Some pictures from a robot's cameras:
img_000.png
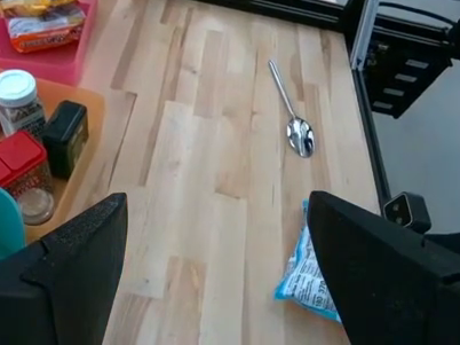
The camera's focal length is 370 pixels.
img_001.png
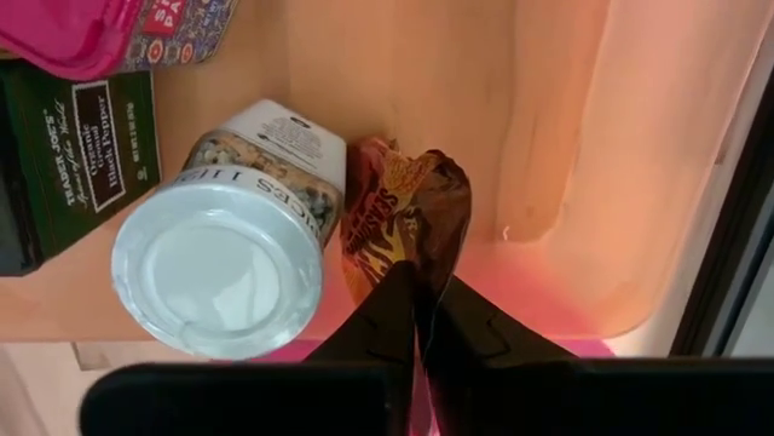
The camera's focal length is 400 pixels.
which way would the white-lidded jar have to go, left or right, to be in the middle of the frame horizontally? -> right
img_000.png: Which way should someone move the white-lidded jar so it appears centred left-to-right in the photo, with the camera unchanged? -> right
